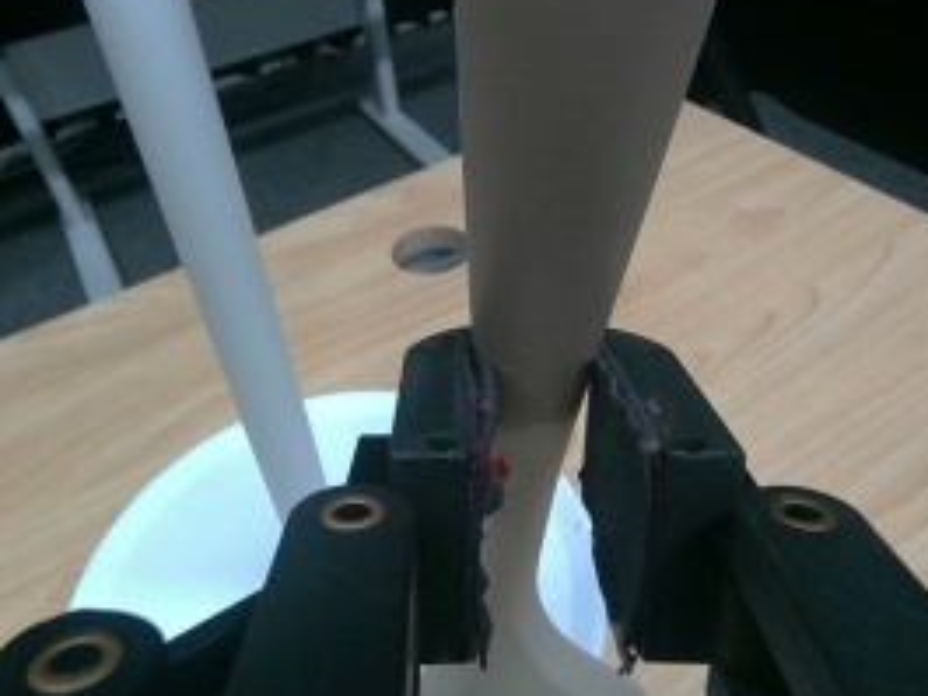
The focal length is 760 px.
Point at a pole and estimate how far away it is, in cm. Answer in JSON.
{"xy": [194, 229], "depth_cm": 17.1}
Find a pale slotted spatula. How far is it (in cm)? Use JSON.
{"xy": [562, 162], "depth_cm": 6.6}
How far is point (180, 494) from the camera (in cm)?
33.1
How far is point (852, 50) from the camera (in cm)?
137.5
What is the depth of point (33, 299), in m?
1.382
